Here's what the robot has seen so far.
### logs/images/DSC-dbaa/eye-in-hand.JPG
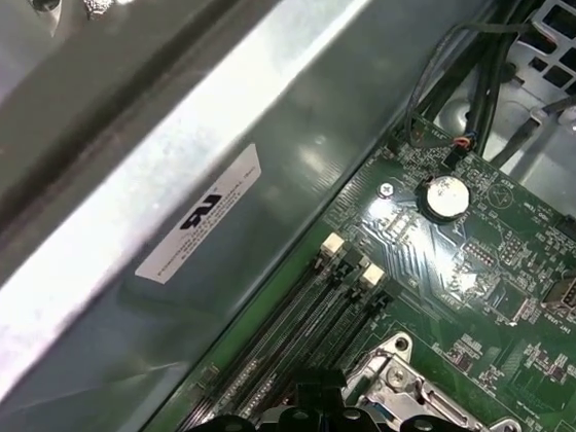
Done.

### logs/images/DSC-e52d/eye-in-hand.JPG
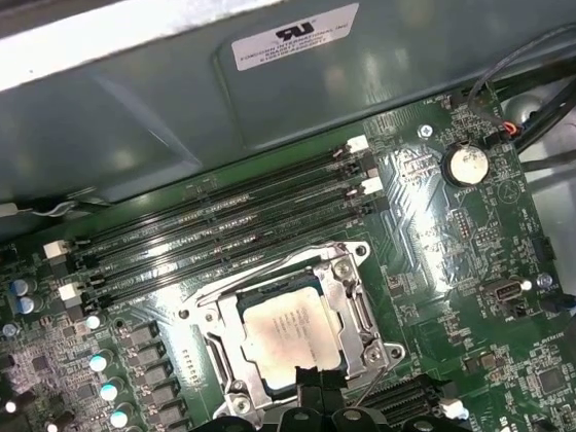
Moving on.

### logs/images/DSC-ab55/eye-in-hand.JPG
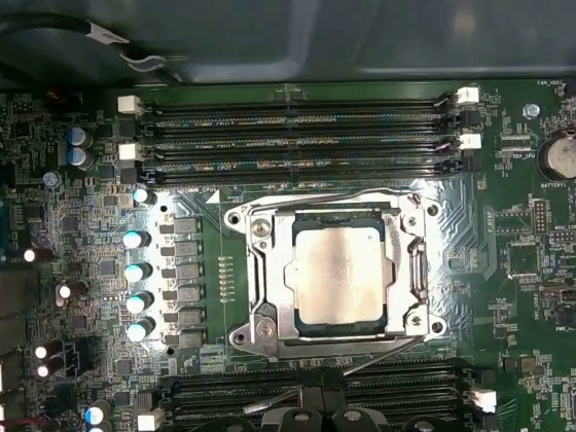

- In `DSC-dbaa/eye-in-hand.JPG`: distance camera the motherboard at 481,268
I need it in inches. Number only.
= 7.3
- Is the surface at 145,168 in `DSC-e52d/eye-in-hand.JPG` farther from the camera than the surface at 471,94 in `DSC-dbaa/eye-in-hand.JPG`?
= No
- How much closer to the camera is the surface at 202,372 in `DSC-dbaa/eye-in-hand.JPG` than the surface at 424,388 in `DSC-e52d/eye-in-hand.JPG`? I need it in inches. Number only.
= 1.1
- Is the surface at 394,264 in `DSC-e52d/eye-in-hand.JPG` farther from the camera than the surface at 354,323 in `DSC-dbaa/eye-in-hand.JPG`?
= Yes
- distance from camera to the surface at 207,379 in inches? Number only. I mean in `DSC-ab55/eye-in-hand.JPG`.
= 7.4
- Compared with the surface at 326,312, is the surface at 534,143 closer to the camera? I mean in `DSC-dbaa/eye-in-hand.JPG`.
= No
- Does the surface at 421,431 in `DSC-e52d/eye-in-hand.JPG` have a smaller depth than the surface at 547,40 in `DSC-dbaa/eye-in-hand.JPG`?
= Yes
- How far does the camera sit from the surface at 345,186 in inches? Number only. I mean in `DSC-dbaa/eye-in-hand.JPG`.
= 7.7
